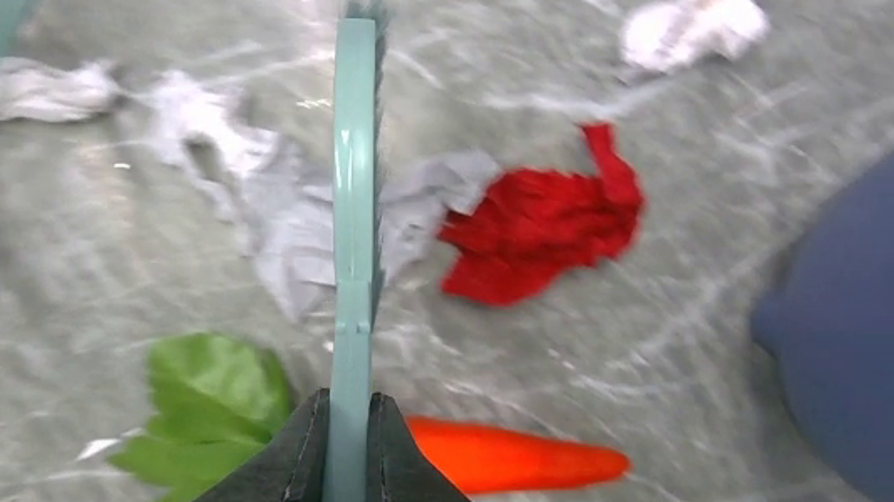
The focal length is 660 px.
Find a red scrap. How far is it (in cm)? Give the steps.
Location: (541, 225)
Opposite edges: (457, 259), (634, 174)
Size in pixels = sqrt((634 - 457)**2 + (259 - 174)**2) = 196 px
Real size ~ 9.4 cm
Depth = focal length * real size / size in pixels = 660 * 9.4 / 196 = 31.7 cm
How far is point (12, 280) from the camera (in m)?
0.344
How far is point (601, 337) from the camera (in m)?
0.359
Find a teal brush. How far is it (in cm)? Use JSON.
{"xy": [359, 37], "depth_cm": 16.5}
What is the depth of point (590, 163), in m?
0.346
